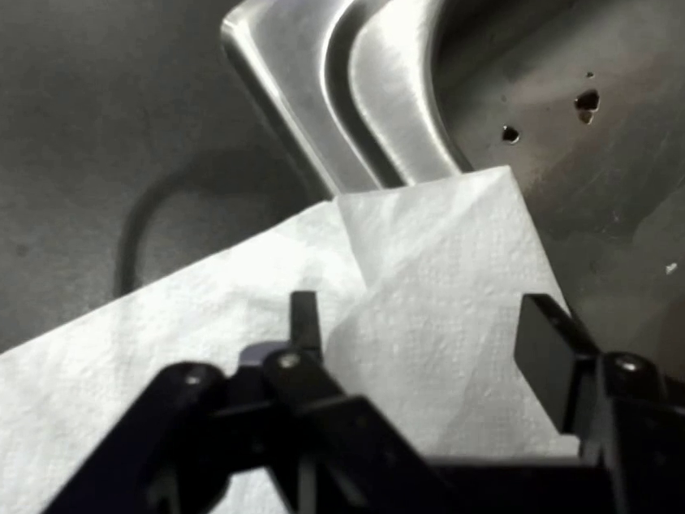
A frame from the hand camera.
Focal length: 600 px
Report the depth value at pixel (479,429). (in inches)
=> 6.5 in
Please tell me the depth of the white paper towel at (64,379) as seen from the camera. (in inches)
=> 6.8 in
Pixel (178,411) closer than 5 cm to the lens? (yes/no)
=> no
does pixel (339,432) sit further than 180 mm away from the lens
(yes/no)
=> no
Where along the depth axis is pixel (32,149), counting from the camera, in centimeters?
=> 18.2 cm
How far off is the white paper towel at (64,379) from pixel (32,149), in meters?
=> 0.072 m
